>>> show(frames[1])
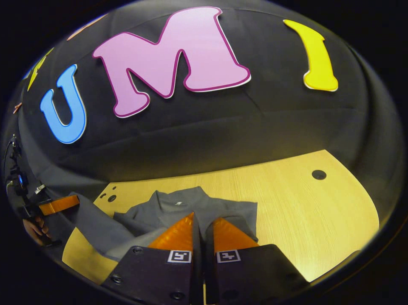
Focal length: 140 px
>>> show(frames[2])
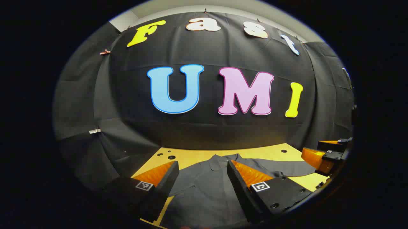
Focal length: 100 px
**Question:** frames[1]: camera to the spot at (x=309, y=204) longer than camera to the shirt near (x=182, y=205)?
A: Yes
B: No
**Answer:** B

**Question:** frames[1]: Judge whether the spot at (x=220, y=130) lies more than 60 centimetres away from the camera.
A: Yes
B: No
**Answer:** B

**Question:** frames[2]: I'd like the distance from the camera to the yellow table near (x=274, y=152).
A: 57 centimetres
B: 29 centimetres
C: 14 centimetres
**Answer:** A

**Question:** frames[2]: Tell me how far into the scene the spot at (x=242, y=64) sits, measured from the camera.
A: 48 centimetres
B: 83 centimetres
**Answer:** A

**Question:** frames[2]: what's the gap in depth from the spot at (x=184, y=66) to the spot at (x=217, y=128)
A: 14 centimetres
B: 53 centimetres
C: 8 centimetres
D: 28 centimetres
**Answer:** A

